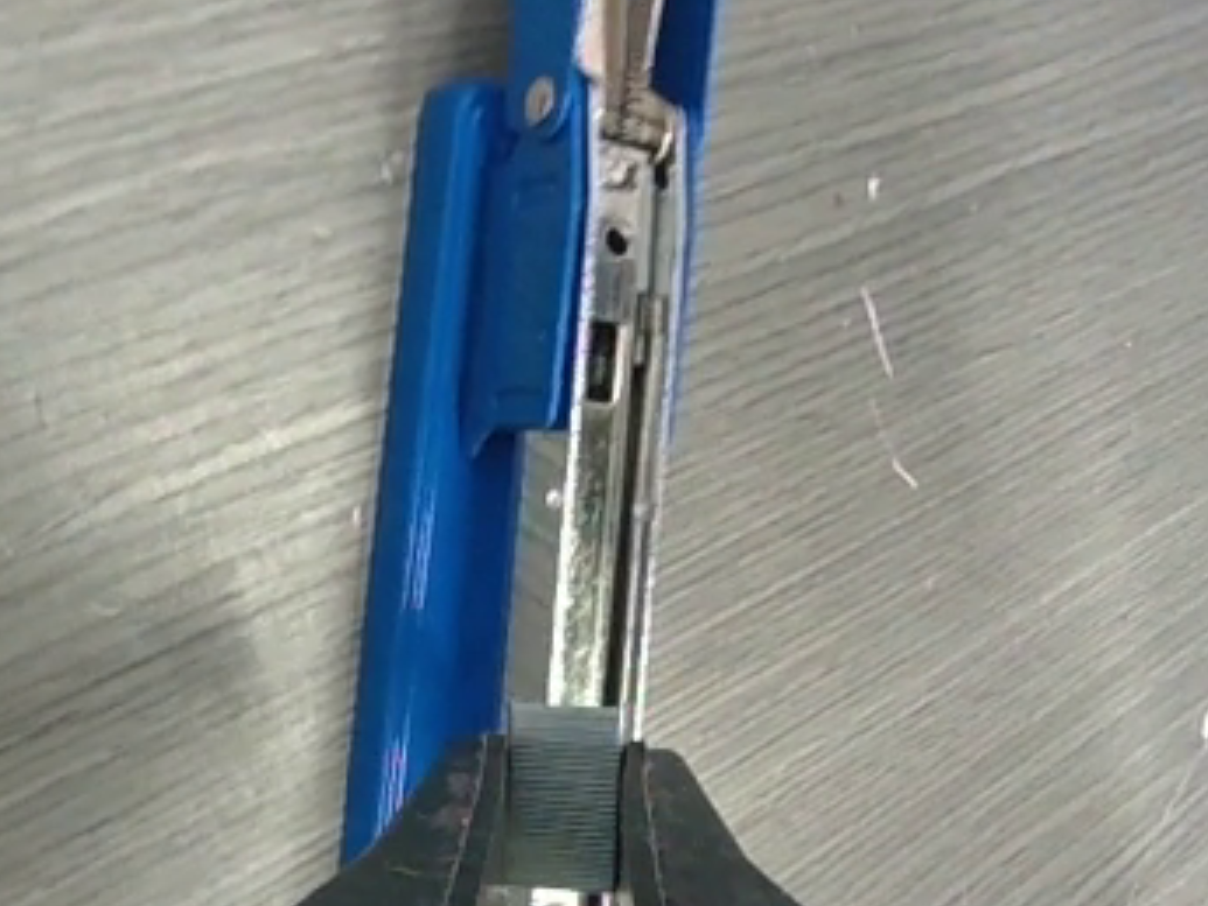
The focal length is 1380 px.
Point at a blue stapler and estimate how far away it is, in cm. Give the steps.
Pixel: (551, 222)
Edge pixels: (385, 436), (661, 461)
Size in pixels = sqrt((661 - 385)^2 + (461 - 436)^2) = 277 px
Real size: about 3.8 cm
Depth = focal length * real size / size in pixels = 1380 * 3.8 / 277 = 18.9 cm
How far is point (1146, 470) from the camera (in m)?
0.30
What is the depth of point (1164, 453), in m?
0.30
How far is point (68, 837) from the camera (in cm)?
17.4
